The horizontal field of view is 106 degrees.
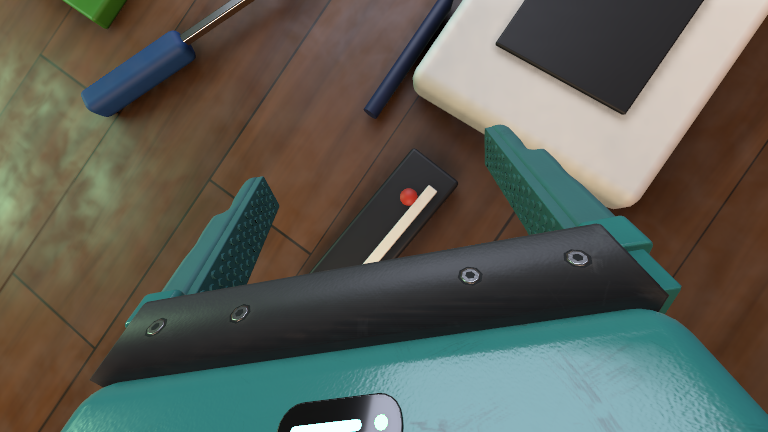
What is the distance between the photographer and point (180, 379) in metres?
0.056

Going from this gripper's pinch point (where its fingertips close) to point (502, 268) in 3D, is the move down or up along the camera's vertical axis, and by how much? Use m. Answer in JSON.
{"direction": "down", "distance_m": 0.034}

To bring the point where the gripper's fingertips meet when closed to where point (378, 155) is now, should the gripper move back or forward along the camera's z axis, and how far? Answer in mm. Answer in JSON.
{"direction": "forward", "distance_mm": 146}

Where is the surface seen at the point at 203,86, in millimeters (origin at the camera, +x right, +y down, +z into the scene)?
(-200, -144, 327)

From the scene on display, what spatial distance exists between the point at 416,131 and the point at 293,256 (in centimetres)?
17.7

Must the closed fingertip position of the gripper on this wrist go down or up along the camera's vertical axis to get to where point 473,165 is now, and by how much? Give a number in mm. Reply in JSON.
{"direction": "up", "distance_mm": 25}

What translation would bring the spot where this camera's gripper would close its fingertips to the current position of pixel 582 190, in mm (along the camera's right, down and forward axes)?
(66, 16, -61)

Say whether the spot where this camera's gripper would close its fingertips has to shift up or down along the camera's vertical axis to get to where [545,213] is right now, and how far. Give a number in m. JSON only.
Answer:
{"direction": "down", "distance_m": 0.023}

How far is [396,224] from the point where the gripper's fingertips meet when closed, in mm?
121

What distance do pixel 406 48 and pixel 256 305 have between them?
29.1cm

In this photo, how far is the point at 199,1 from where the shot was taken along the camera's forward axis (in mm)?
335

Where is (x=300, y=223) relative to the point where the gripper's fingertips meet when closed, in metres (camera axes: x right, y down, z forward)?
(-0.080, 0.031, 0.151)

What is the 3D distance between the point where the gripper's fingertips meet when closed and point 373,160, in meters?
0.150

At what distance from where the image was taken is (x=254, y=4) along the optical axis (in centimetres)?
32.6

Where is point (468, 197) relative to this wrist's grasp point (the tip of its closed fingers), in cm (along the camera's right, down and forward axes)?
(8.6, 0.6, 13.2)

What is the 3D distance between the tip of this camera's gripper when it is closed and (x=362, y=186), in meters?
0.147

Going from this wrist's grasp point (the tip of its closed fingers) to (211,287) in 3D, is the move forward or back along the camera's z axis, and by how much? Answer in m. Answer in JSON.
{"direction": "back", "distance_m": 0.052}

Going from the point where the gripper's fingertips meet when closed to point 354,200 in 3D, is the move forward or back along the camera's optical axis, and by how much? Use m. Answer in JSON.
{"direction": "forward", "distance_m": 0.146}

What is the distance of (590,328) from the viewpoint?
0.152 feet

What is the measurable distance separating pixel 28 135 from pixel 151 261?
227 mm
